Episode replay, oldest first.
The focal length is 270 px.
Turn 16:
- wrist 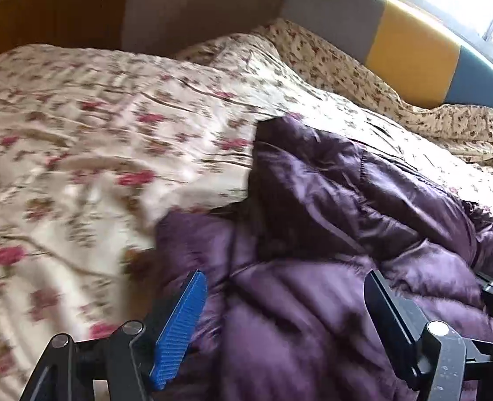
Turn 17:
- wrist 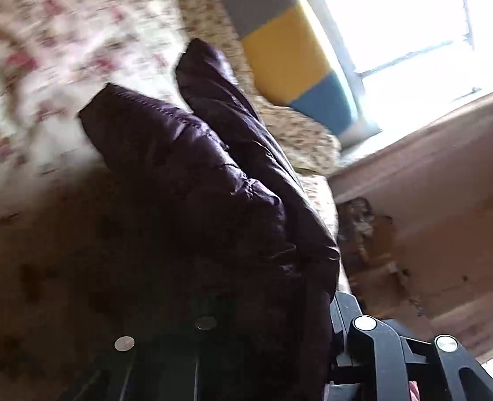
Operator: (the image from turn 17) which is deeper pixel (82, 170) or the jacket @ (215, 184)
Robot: Pixel (82, 170)
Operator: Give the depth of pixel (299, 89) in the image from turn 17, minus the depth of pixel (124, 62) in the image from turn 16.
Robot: 74.7 cm
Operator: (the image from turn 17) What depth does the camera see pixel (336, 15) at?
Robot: 118.3 cm
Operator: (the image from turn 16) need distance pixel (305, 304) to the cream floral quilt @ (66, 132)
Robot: 28.2 cm
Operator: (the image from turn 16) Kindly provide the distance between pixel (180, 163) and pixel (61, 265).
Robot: 13.3 cm
